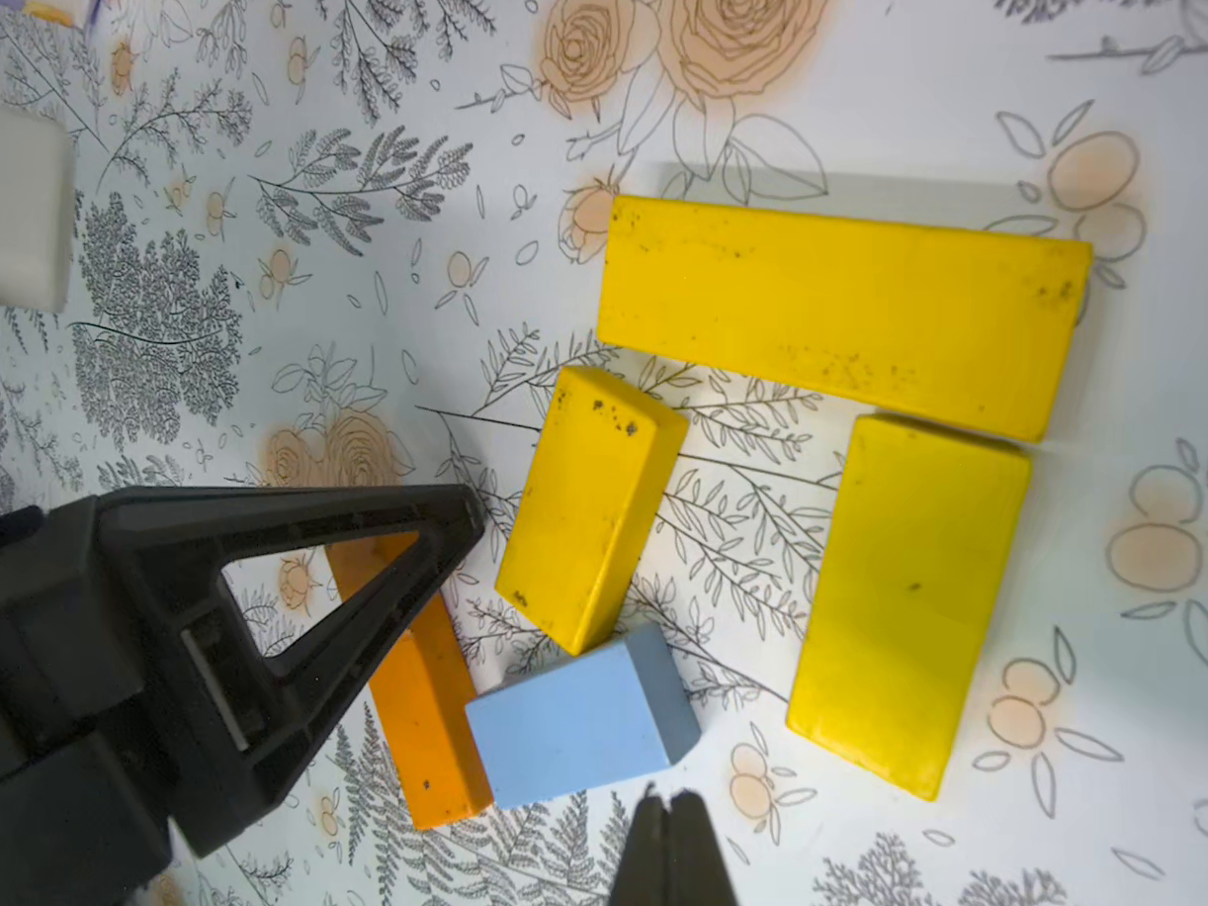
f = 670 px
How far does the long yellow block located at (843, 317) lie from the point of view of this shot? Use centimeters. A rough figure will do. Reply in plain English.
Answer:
From the viewpoint of this photo, the long yellow block located at (843, 317) is 12 cm away.
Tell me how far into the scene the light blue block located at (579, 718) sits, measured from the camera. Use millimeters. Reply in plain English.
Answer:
Relative to the camera, the light blue block located at (579, 718) sits at a depth of 161 mm.
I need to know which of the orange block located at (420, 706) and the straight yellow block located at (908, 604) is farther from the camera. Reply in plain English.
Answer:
Out of the orange block located at (420, 706) and the straight yellow block located at (908, 604), the one further from the camera is the orange block.
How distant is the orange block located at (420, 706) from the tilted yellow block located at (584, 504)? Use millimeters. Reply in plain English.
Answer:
The actual distance between the tilted yellow block located at (584, 504) and the orange block located at (420, 706) is close to 86 mm.
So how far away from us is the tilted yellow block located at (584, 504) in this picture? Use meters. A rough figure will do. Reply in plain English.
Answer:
The tilted yellow block located at (584, 504) is at a depth of 0.15 m.
